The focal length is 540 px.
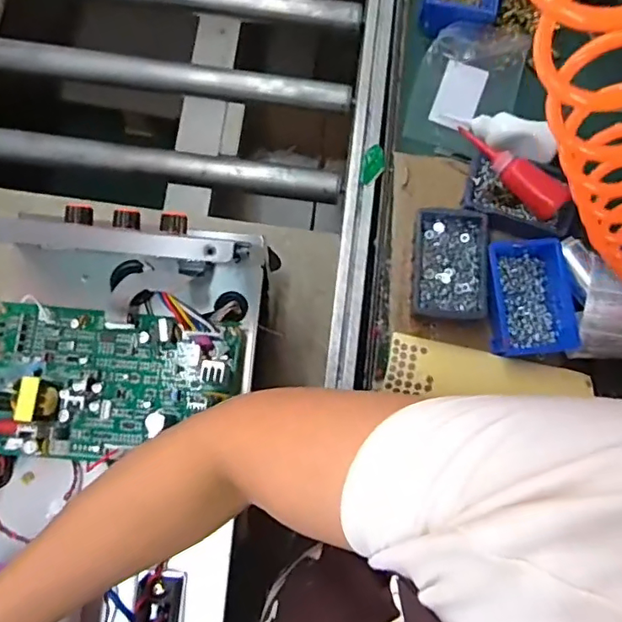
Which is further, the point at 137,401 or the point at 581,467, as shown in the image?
the point at 137,401

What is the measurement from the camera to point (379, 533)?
0.772 ft

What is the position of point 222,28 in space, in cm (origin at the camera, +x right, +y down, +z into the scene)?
(-18.0, -57.2, 109.7)

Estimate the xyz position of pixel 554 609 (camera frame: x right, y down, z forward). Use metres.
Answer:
(0.073, 0.090, 0.163)

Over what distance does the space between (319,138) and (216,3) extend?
21.36 inches

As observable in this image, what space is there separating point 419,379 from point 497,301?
14.2 centimetres

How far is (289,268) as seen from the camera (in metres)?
0.759

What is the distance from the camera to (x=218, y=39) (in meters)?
1.107

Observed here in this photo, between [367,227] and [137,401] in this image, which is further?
[367,227]

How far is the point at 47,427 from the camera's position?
0.437m

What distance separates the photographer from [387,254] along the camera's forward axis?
2.482 feet

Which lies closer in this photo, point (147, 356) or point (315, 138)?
point (147, 356)

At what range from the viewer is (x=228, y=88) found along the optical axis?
0.839 m

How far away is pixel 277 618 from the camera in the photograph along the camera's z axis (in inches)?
12.27

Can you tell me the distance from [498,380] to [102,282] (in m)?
0.501

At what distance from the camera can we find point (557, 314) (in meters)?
0.726

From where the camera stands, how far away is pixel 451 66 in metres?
0.815

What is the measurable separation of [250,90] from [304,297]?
34.4 centimetres

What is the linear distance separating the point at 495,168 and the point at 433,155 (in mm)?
106

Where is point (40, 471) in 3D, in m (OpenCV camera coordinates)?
(-0.233, 0.138, 0.466)

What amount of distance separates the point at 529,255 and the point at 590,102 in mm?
466

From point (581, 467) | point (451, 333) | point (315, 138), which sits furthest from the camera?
point (315, 138)

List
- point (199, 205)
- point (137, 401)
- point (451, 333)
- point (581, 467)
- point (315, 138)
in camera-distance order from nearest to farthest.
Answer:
point (581, 467), point (137, 401), point (451, 333), point (199, 205), point (315, 138)
